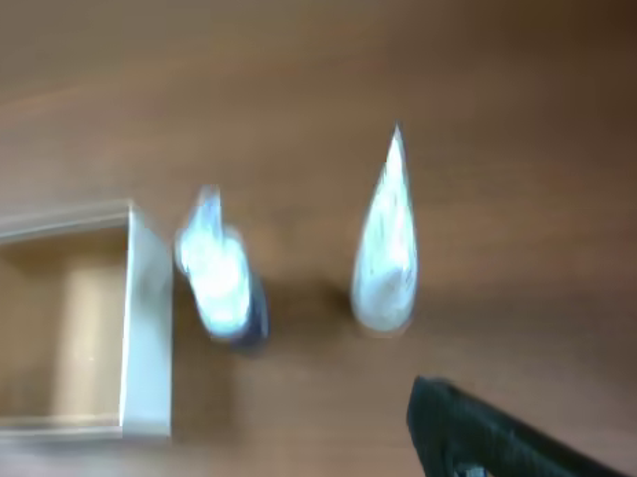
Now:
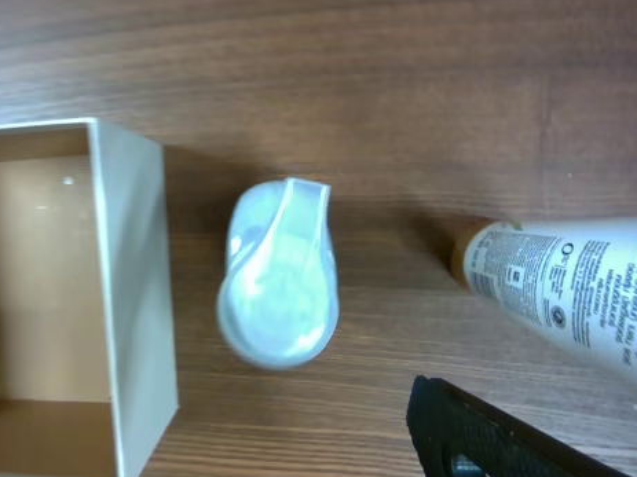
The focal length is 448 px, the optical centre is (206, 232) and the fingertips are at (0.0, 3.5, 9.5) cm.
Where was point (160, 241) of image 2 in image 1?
[167, 308]
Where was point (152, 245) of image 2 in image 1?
[160, 303]
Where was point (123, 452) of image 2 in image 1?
[124, 397]
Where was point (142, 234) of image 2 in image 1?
[155, 292]
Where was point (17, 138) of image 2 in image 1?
[87, 244]
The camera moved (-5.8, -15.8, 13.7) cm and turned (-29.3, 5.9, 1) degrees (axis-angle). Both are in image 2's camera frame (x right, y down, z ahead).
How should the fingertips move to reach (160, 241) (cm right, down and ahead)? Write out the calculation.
Match in image 1: (167, 308)
Lens distortion: small
Without the rotation = (167, 308) rotated by (29.3, -5.9, -1) degrees = (115, 72)
Parallax in y = 72 - 241 = -169 px
Pixels from centre = 72 - 232 = -160 px
Depth = (focal length × move down - pixels from centre × move ahead) / parallax = (448 × (-15.8) - (-160) × 13.7) / (-169) = (-7078.4 - (-2192)) / (-169) = -4886.4 / (-169) = 28.9 cm
Right of the camera = (x - centre x) × depth / focal length = (160 - 206) × 28.9 / 448 = -3.0 cm
Down from the camera = (y - centre y) × depth / focal length = (241 - 232) × 28.9 / 448 = 0.6 cm
From the fingertips = (right, down, depth) - fingertips = (-3.0, 0.6, 28.9) - (0.0, 3.5, 9.5) = (-3.0, -2.9, 19.4) cm
Between the fingers? no
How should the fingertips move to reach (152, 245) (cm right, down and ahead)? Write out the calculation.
Match in image 1: (160, 303)
Lens distortion: small
Without the rotation = (160, 303) rotated by (29.3, -5.9, -1) degrees = (107, 67)
Parallax in y = 67 - 245 = -178 px
Pixels from centre = 67 - 232 = -165 px
Depth = (focal length × move down - pixels from centre × move ahead) / parallax = (448 × (-15.8) - (-165) × 13.7) / (-178) = (-7078.4 - (-2260.5)) / (-178) = -4817.9 / (-178) = 27.1 cm
Right of the camera = (x - centre x) × depth / focal length = (152 - 206) × 27.1 / 448 = -3.3 cm
Down from the camera = (y - centre y) × depth / focal length = (245 - 232) × 27.1 / 448 = 0.8 cm
From the fingertips = (right, down, depth) - fingertips = (-3.3, 0.8, 27.1) - (0.0, 3.5, 9.5) = (-3.3, -2.7, 17.6) cm
Between the fingers? no
